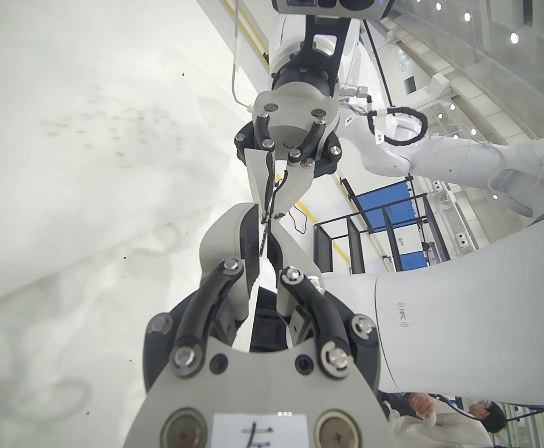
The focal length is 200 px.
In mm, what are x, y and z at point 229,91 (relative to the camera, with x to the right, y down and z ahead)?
(-73, -274, 410)

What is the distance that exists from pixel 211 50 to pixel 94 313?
0.48 meters

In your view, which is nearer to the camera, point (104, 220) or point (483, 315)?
point (104, 220)

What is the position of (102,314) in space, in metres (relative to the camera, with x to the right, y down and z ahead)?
(-0.137, 0.077, 0.164)

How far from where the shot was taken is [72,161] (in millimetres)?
167

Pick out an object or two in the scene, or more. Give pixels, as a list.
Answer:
- key (263, 246)

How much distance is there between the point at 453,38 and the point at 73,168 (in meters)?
7.36

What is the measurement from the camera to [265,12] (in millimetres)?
2140

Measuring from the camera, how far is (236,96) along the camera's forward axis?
1.401 ft

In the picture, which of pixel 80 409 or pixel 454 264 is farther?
pixel 454 264

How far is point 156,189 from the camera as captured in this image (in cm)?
22.9

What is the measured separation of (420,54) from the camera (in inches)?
183.88

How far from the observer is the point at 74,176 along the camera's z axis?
0.17 metres

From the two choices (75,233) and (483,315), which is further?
(483,315)

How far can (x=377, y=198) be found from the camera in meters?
4.17

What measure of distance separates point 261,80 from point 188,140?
8.481ft

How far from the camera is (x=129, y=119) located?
218mm

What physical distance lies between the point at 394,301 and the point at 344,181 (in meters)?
4.04
